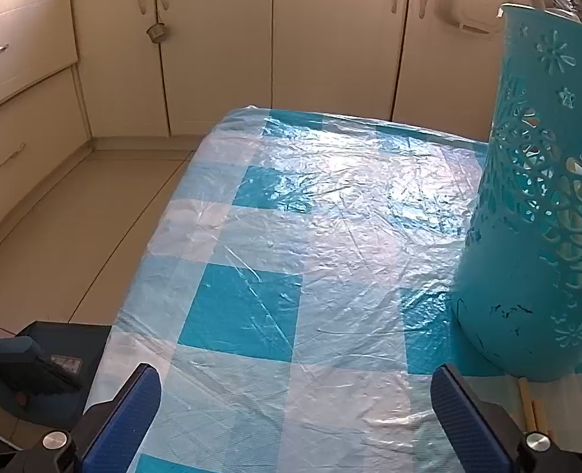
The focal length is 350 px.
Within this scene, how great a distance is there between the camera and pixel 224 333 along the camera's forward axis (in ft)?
0.53

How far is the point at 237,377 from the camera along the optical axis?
14.4 centimetres

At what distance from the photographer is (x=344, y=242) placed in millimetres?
217

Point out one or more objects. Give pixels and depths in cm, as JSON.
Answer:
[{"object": "tall teal basket", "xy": [581, 219], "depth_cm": 9.0}, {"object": "chopsticks", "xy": [533, 402], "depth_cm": 12.9}, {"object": "blue-and-white checked tablecloth", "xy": [296, 253], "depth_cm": 20.7}]

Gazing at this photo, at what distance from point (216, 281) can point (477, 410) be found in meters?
0.15

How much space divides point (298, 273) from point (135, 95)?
3.765 ft

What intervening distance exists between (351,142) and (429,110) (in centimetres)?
77.8

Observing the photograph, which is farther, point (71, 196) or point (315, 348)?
point (71, 196)

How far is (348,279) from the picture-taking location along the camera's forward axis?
0.19 metres

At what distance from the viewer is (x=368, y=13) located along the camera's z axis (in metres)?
0.80

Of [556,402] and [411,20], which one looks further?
[411,20]

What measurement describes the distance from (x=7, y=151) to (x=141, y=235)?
541mm

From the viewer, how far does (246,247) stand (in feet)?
0.69

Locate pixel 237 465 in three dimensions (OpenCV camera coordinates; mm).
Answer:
(-21, 88, 113)

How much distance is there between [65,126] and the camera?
1.03 m

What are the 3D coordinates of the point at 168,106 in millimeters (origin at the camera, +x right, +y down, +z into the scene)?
(-412, -450, 1085)

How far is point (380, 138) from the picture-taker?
0.33m

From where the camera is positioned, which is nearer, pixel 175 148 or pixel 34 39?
pixel 34 39
